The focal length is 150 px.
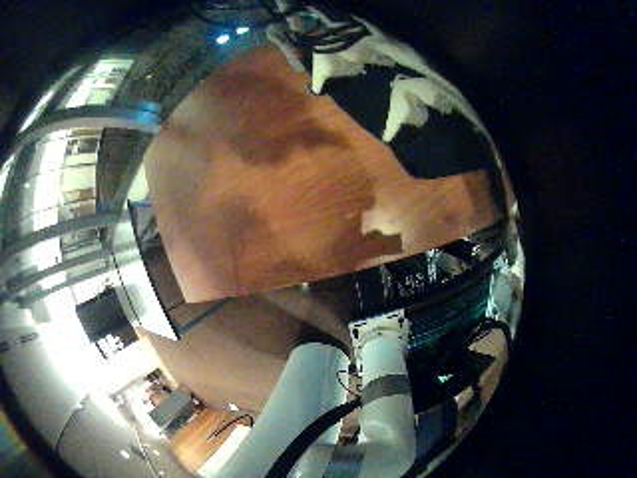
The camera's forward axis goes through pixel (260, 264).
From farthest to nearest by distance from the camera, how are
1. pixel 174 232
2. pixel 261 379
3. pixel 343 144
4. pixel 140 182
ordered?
pixel 261 379, pixel 140 182, pixel 174 232, pixel 343 144

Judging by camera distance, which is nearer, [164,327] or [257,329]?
[164,327]

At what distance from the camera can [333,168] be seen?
7.44 inches

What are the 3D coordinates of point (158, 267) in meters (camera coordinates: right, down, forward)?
(-1.566, 0.044, 2.043)

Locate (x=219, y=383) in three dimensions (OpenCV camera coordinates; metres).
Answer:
(-0.756, 2.285, 2.343)

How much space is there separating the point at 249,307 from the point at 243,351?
67.9 cm

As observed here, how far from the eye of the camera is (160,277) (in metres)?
2.068

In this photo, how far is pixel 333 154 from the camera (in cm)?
18.1

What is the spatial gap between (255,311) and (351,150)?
4.420 feet

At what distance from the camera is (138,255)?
2.059 ft

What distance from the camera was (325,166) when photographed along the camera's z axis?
193 millimetres

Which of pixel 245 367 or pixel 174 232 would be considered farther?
pixel 245 367

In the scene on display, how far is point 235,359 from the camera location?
1769 millimetres

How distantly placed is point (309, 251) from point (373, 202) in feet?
0.425

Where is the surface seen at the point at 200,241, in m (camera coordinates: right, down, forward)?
(-0.150, -0.059, 0.361)

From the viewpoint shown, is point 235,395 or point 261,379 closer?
point 261,379

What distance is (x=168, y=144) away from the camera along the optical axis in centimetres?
33.2

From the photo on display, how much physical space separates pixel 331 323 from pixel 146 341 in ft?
20.335

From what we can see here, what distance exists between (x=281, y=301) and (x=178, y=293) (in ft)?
5.245

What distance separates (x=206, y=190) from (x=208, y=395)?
4.780 m

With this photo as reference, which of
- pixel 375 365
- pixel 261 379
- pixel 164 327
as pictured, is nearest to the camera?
pixel 375 365

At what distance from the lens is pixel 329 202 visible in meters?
0.208

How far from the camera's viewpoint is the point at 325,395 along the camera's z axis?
2.001 ft
